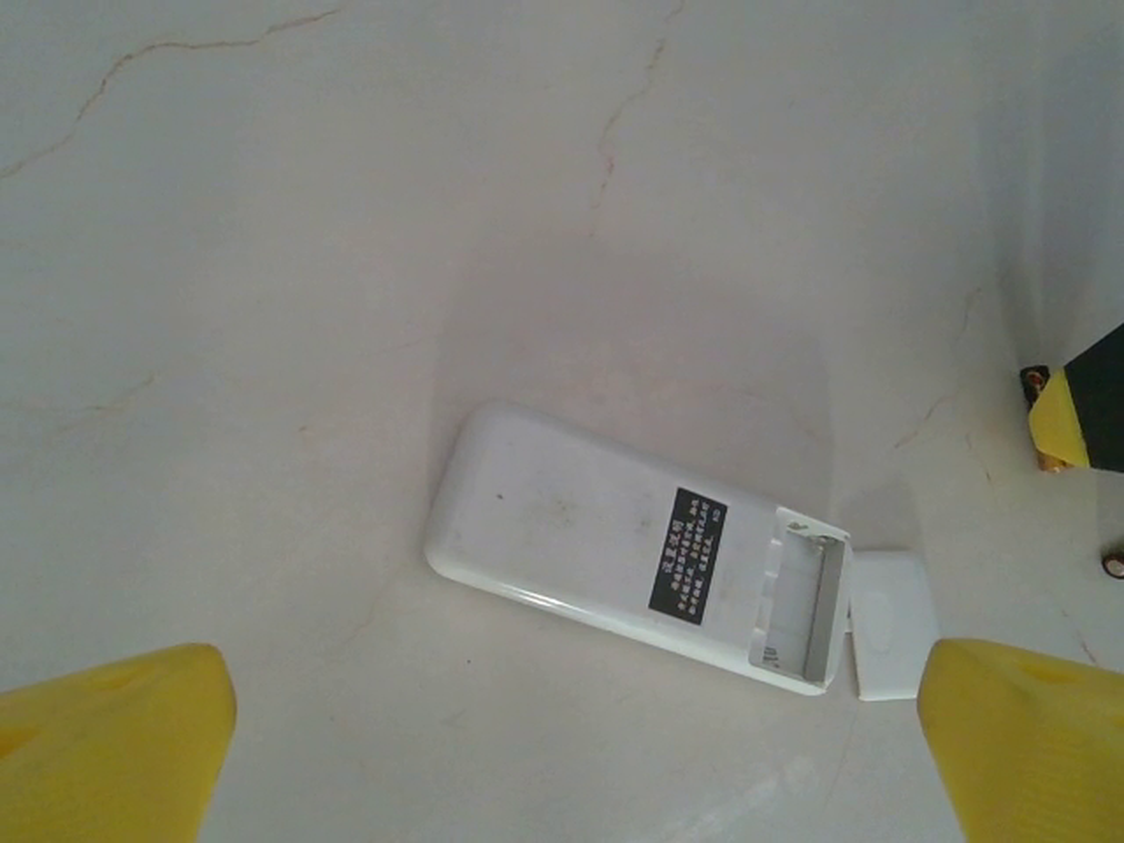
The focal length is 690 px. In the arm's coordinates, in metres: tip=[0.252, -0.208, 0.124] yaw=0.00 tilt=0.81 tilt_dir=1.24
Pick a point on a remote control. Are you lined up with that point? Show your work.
Remote control: at (617, 562)
Spot straight below the gripper: (449, 659)
Gap right in the picture ≈ 0.043 m
Gap up in the picture ≈ 0.025 m
Picture right, in the arm's axes = (cos(yaw), sin(yaw)) = (cos(0.00), sin(0.00)) = (1.000, 0.000)
Picture up, in the arm's axes = (-sin(yaw), cos(yaw)) = (0.000, 1.000)
Move = gap right × picture right + gap up × picture up = 0.043 × (1.000, 0.000) + 0.025 × (0.000, 1.000) = (0.043, 0.025) m
Goal = tip + move = (0.252, -0.208) + (0.043, 0.025) = (0.295, -0.183) m
Length of the move = √(0.043² + 0.025²) = 0.050 m
Lined up (within 0.02 m)? 0.050 ≥ 0.02, so no
